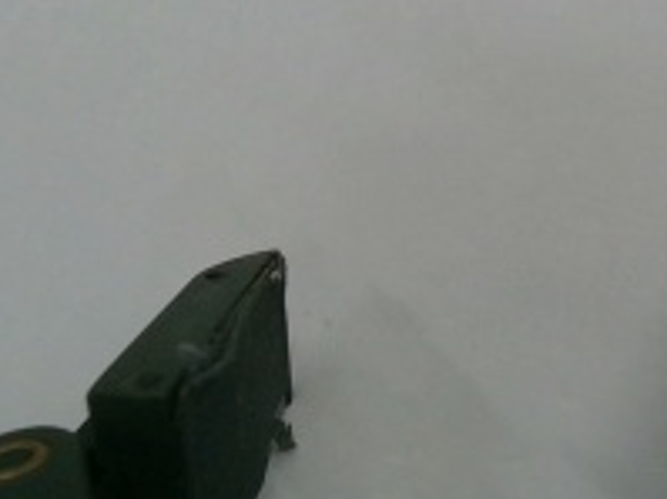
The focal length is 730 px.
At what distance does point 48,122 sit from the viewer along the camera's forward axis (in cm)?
14.7

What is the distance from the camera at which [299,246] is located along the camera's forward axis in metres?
0.13

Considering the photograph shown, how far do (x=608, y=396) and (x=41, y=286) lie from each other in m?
0.09

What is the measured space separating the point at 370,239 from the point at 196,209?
31mm

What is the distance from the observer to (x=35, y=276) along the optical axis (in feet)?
0.43

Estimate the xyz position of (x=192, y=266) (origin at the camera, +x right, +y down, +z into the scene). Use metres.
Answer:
(-0.023, 0.003, 0.127)

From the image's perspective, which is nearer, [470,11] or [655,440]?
[655,440]

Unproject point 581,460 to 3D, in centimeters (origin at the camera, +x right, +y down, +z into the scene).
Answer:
(3.6, 3.1, 10.2)

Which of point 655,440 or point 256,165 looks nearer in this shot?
point 655,440

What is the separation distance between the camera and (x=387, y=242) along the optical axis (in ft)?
0.41

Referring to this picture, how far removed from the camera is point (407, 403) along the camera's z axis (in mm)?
110

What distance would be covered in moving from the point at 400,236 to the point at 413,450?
37mm

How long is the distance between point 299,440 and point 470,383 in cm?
2.7

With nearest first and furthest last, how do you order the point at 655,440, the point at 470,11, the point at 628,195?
1. the point at 655,440
2. the point at 628,195
3. the point at 470,11

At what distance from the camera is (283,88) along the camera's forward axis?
0.14 metres

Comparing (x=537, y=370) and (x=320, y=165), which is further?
(x=320, y=165)

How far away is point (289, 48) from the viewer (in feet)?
0.49

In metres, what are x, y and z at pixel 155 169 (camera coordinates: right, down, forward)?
(-0.031, -0.014, 0.139)

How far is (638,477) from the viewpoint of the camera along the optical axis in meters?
0.10

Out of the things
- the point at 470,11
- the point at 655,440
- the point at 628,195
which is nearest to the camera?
the point at 655,440

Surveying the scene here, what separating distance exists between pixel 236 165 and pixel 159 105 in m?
0.02

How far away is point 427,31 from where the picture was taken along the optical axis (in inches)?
5.82

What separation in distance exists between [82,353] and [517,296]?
0.07 m
